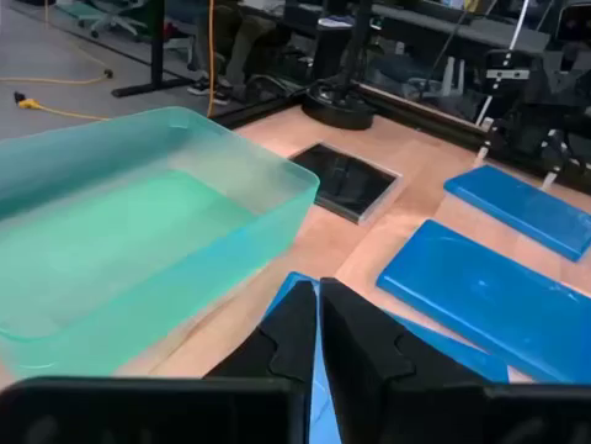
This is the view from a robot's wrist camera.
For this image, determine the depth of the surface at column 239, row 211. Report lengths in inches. Around 16.1 in.
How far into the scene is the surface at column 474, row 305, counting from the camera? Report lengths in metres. Around 0.360 m.
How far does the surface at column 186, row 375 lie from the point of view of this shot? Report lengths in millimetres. Around 250 mm.
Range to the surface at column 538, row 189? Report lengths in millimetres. Around 651 mm.
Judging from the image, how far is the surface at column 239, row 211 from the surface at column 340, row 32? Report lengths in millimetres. Around 1968 mm.
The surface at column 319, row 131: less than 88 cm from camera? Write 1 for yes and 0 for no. 1
